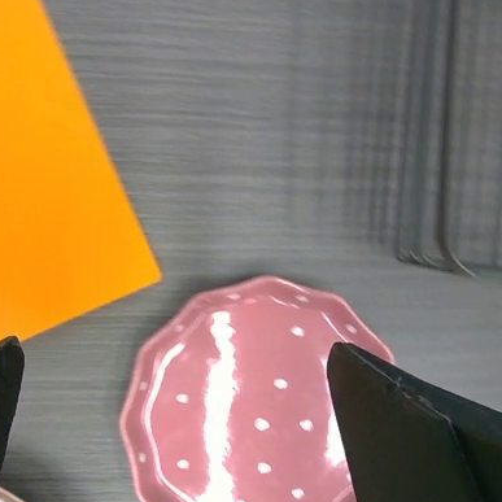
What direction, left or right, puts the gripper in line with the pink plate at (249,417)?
right
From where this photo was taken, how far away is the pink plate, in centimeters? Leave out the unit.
36.0
